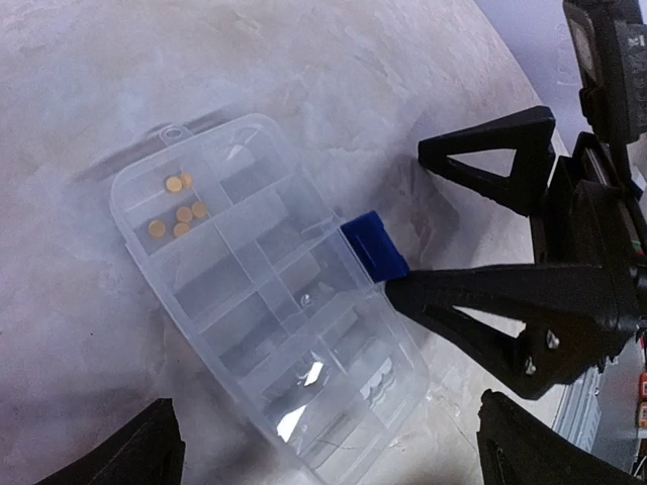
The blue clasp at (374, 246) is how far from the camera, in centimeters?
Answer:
14.2 cm.
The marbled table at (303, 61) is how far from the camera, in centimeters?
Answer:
16.9 cm.
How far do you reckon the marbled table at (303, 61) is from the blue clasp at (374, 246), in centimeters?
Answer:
10.4 cm.
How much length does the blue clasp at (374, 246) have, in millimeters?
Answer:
29 mm.
